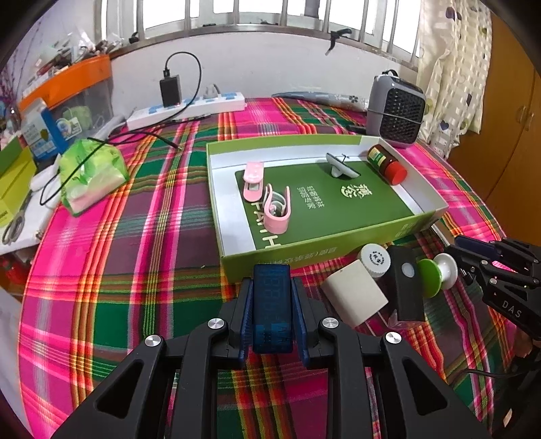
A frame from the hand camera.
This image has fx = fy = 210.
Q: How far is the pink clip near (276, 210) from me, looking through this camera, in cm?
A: 17 cm
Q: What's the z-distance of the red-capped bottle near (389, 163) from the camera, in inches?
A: 9 in
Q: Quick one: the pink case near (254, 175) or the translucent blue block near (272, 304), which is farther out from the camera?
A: the pink case
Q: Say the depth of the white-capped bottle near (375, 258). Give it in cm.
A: 14 cm
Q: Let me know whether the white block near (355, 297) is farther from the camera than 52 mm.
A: yes
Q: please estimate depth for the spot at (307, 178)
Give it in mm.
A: 224 mm
